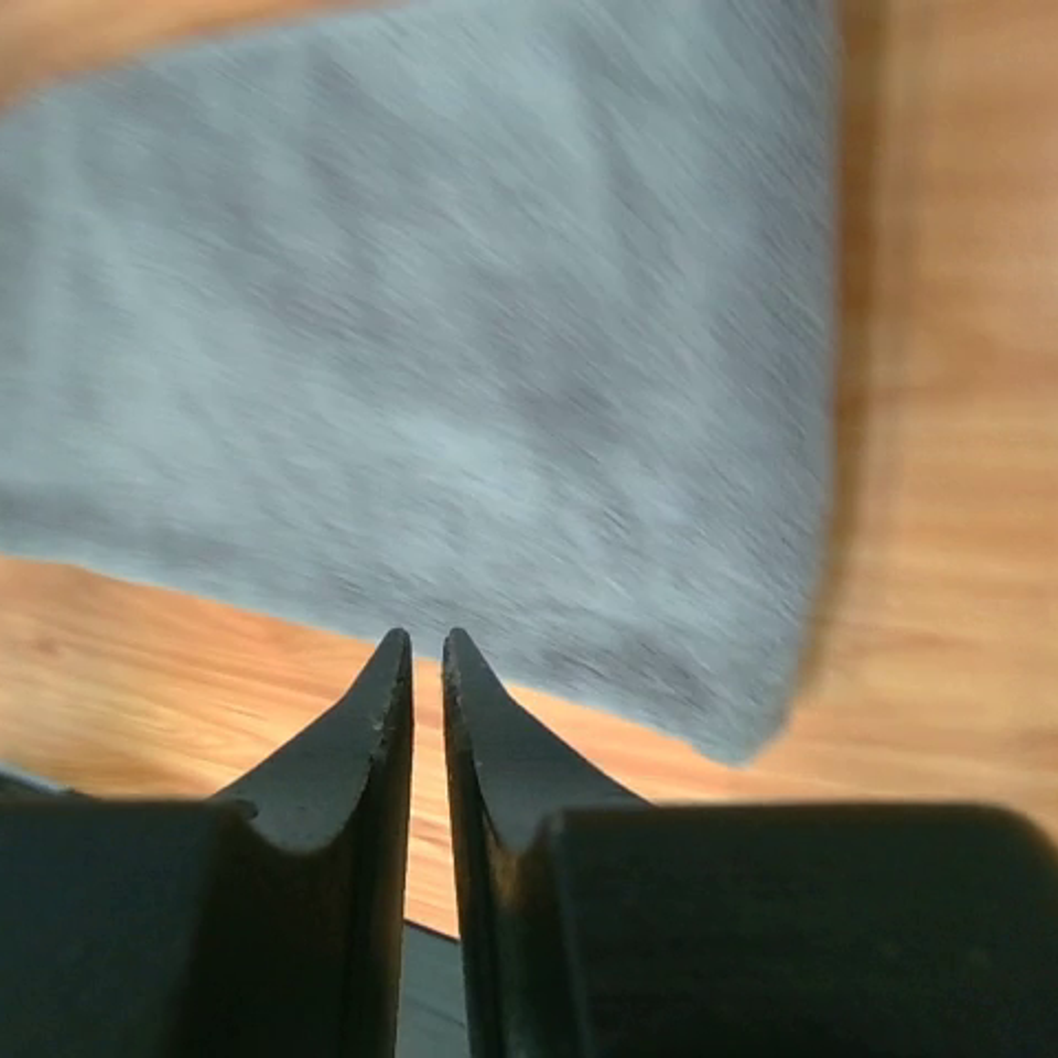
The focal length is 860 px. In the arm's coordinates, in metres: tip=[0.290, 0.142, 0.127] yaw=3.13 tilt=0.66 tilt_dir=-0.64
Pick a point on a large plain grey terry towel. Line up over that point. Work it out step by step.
Large plain grey terry towel: pixel (417, 318)
Spot straight below the gripper: (622, 463)
Error right in the picture: about -0.062 m
Error up in the picture: about 0.027 m
Picture right, in the arm's axes = (cos(yaw), sin(yaw)) = (cos(3.13), sin(3.13)) = (-1.000, 0.012)
Picture up, in the arm's axes = (-sin(yaw), cos(yaw)) = (-0.012, -1.000)
Move = error right * picture right + error up * picture up = -0.062 * (-1.000, 0.012) + 0.027 * (-0.012, -1.000) = (0.062, -0.028) m
New position = tip + move = (0.290, 0.142) + (0.062, -0.028) = (0.352, 0.114) m
Distance to move = sqrt(0.062^2 + (-0.028)^2) = 0.068 m
Lined up before moving (within 0.02 m)? 0.068 >= 0.02, so no
